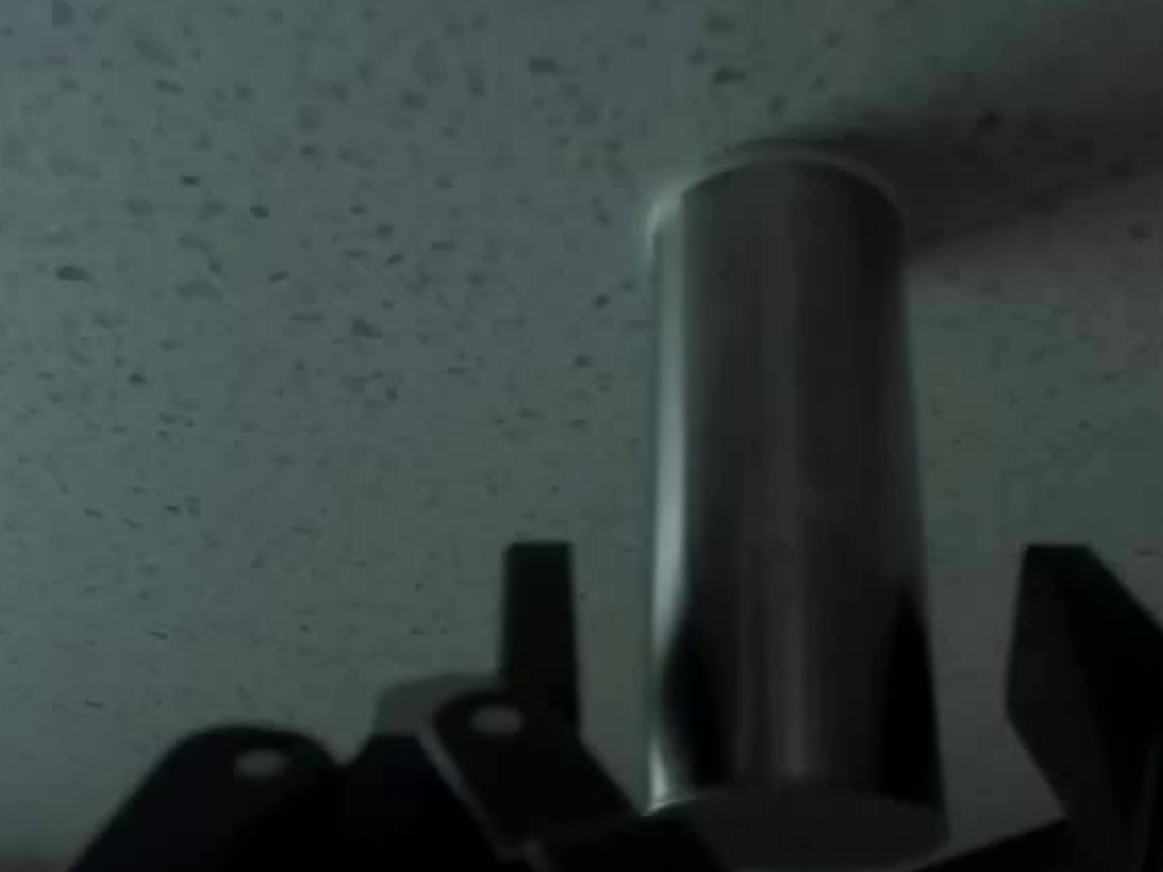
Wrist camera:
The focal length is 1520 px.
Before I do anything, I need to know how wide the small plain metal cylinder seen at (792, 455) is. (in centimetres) ~2.9 centimetres.
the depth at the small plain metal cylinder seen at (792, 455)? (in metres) ~0.164 metres.
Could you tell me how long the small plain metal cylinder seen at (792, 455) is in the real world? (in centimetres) ~8.4 centimetres.
